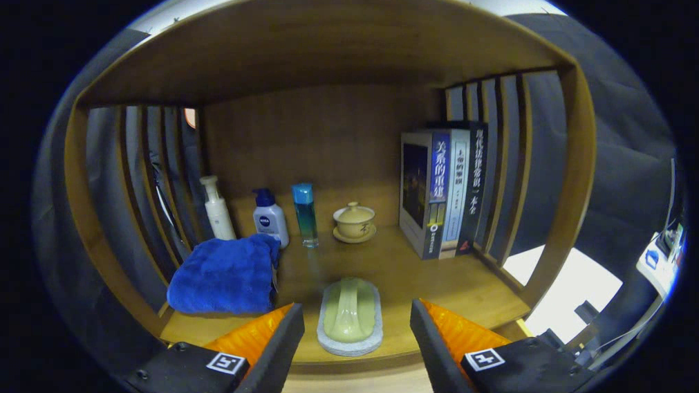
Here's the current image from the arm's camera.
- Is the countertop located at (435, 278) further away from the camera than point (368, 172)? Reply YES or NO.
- NO.
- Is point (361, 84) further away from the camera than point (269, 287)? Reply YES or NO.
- YES.
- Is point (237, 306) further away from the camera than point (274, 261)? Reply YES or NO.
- NO.
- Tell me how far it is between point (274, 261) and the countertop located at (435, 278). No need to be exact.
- 26 centimeters.
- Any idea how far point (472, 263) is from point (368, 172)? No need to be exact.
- 30 centimeters.
